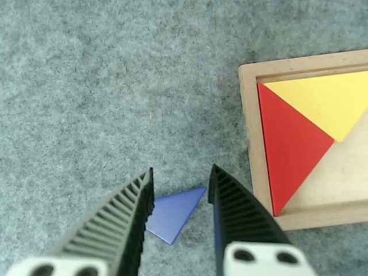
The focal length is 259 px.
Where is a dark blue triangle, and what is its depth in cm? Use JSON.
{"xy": [173, 212], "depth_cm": 17.6}
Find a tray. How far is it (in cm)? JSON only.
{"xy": [249, 115], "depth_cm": 18.2}
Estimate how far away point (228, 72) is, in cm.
18.1
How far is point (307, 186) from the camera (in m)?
0.182
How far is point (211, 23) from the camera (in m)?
0.180
